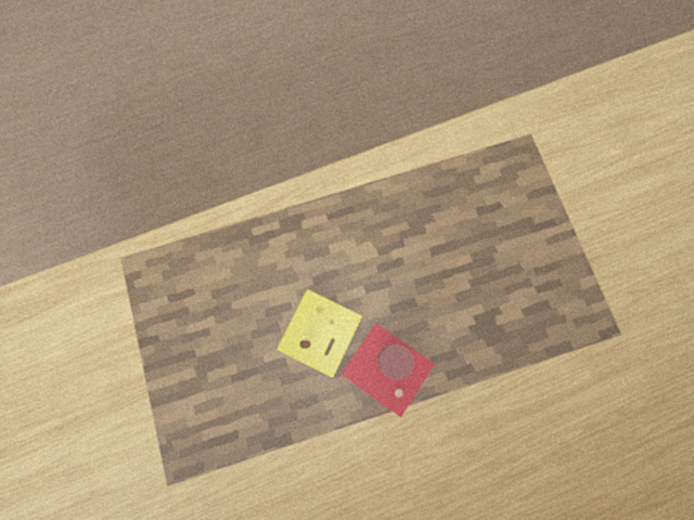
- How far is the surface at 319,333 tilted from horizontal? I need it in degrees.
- 0°
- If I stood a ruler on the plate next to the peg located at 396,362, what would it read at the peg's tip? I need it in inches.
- 2.1 inches
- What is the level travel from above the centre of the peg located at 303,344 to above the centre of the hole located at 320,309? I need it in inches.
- 1.9 inches
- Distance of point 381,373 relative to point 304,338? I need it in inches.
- 4.3 inches
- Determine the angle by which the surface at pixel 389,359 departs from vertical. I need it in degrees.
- 90°
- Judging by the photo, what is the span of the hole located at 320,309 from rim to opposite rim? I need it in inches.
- 0.4 inches
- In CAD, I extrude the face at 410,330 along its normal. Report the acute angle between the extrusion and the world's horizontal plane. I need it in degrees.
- 90°
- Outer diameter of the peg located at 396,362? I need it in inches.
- 1.6 inches
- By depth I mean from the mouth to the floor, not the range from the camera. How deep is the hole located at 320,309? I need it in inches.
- 0.3 inches
